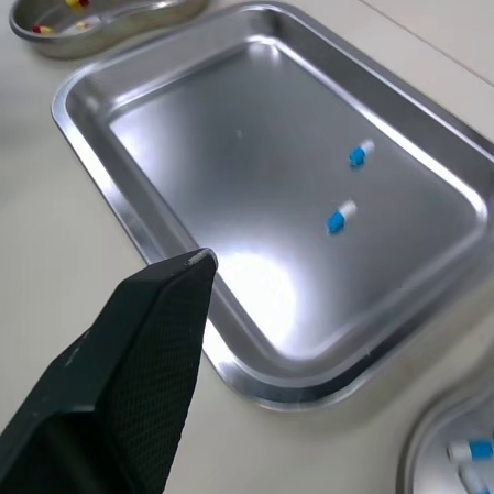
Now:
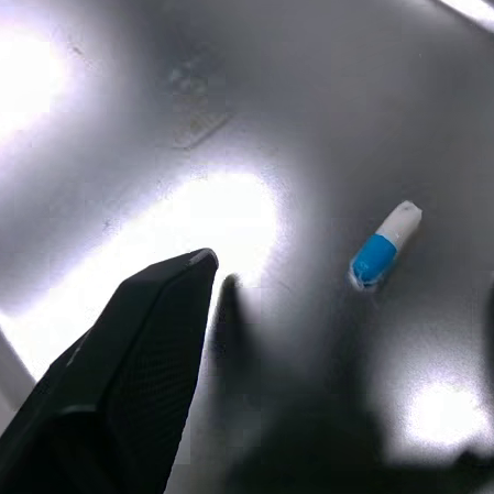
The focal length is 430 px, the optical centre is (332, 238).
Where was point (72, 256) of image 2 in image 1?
[218, 218]
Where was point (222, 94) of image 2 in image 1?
[288, 161]
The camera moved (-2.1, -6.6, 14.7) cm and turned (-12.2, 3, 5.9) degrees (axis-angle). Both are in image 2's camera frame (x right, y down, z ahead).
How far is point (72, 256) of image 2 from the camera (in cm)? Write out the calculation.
Match in image 1: (218, 218)
Lens distortion: small
Corrected for the turn = (218, 218) rotated by (12.2, -3, -5.9) degrees = (183, 137)
Disparity in y = 137 - 256 = -119 px
Pixels from centre = 137 - 238 = -101 px
Depth = (focal length × move down - pixels from centre × move ahead) / disparity = (430 × (-6.6) - (-101) × 14.7) / (-119) = (-2838 - (-1484.7)) / (-119) = -1353.3 / (-119) = 11.4 cm
